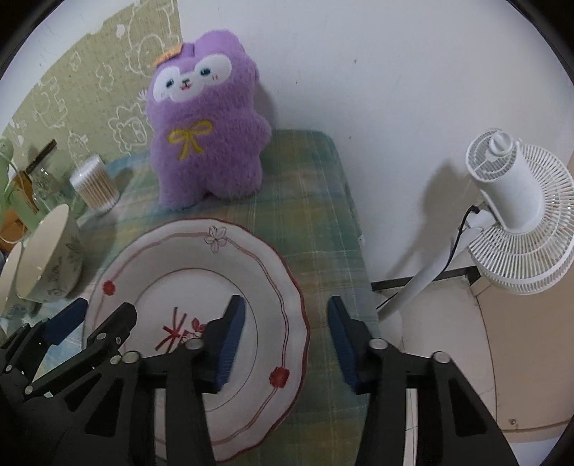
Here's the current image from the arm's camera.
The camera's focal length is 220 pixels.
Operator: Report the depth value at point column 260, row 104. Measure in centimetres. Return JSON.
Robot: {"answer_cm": 27.1}
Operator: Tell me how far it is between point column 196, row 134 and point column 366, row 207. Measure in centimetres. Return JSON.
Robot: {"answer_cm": 38.7}
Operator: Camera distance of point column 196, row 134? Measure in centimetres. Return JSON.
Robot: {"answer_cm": 17.2}
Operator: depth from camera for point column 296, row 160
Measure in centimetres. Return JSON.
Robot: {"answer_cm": 25.3}
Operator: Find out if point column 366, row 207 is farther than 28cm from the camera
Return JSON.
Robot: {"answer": true}
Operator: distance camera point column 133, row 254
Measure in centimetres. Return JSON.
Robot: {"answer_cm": 15.4}
